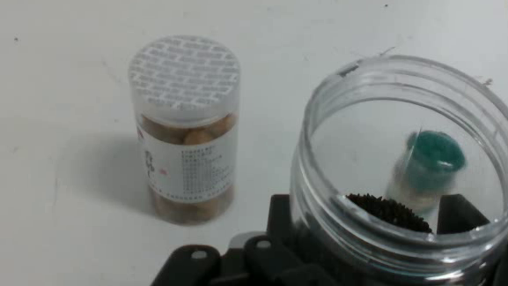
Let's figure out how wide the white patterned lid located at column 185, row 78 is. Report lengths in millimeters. approximately 61 millimeters
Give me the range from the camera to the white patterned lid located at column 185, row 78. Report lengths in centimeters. approximately 30.7 centimeters
